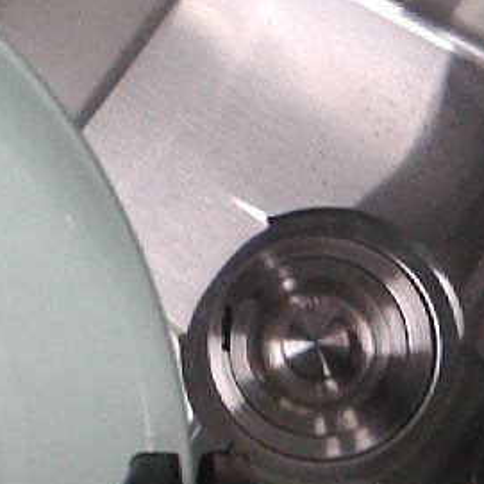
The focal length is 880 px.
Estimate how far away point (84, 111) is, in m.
0.504
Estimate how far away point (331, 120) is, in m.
0.466
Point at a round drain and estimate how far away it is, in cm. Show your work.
Location: (322, 338)
Opposite edges: (221, 271), (416, 416)
Size in pixels = √((416 − 221)² + (416 − 271)²) = 243 px
True size ≈ 12.2 cm
Depth = focal length × true size / size in pixels = 880 × 12.2 / 243 = 44.2 cm
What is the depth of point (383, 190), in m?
0.451
